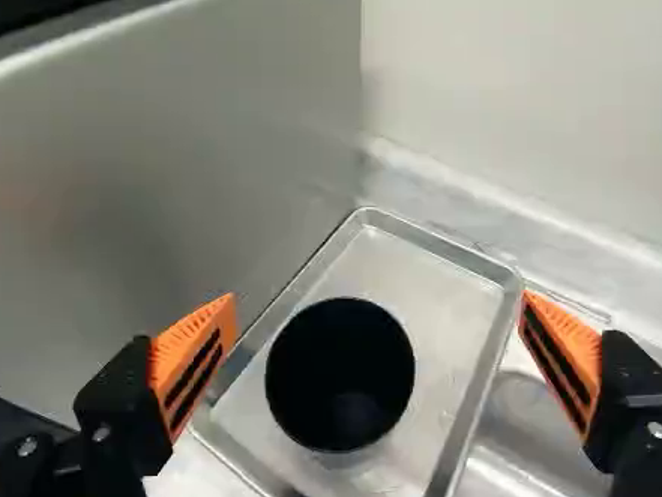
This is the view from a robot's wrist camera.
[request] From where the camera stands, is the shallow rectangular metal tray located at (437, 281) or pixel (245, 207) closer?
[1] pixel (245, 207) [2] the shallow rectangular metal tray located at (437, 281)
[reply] 1
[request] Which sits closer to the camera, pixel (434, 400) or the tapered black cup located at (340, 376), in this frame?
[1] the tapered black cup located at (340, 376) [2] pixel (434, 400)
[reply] 1
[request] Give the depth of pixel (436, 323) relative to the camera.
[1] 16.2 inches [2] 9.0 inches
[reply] 1
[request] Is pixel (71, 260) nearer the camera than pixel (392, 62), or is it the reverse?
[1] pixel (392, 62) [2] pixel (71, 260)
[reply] 2
